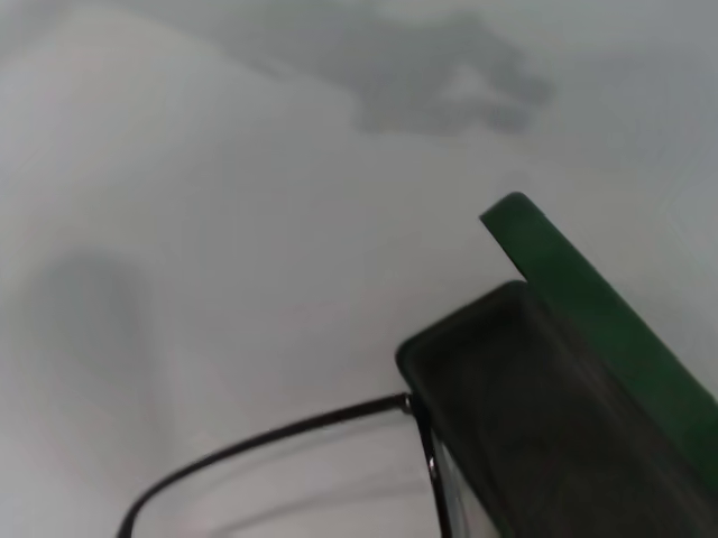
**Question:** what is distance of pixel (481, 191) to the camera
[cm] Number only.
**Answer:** 30.6

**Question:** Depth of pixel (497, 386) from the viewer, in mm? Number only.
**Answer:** 260

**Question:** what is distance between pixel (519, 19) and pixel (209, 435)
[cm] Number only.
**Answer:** 26.1

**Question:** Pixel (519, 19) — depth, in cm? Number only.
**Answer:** 36.1

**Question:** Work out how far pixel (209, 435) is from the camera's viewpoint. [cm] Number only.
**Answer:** 27.2

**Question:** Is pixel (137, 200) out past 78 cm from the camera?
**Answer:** No.

